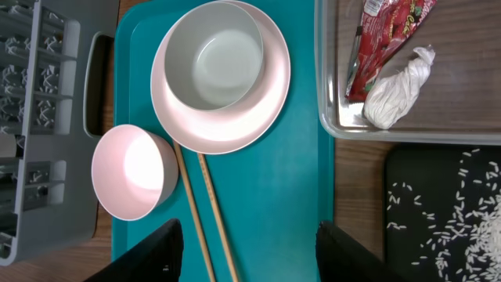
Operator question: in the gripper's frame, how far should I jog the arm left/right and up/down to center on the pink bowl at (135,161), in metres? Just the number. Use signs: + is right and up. [-0.164, -0.108]
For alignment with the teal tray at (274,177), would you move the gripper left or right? right
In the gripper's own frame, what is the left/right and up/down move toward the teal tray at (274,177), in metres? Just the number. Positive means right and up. [0.030, -0.094]
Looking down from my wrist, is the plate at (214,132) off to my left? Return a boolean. True
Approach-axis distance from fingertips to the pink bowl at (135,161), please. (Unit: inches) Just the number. 9.6
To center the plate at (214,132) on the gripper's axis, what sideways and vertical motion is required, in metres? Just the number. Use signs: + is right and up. [-0.044, -0.054]
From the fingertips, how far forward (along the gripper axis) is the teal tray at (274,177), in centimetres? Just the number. 18.4
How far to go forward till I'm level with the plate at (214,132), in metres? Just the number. 0.224
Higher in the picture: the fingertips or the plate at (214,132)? The plate at (214,132)
